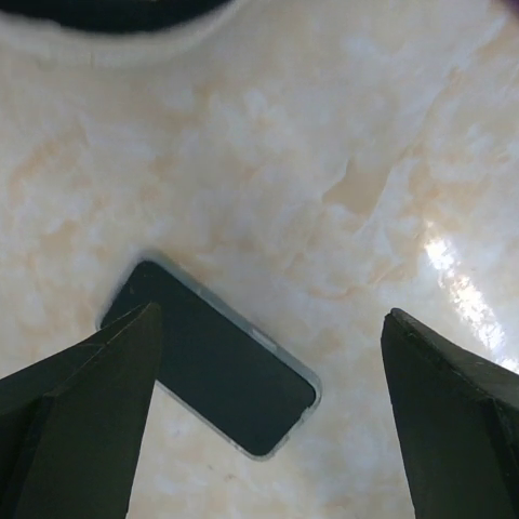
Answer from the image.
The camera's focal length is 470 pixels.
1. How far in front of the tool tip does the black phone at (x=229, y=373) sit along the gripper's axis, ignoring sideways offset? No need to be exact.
I'd say 6 cm.
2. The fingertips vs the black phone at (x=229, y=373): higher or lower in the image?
In the image, the fingertips appear higher than the black phone at (x=229, y=373).
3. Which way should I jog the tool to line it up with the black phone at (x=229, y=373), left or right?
Left!
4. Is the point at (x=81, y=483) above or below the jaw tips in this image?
In the image, the point at (x=81, y=483) is below the jaw tips.
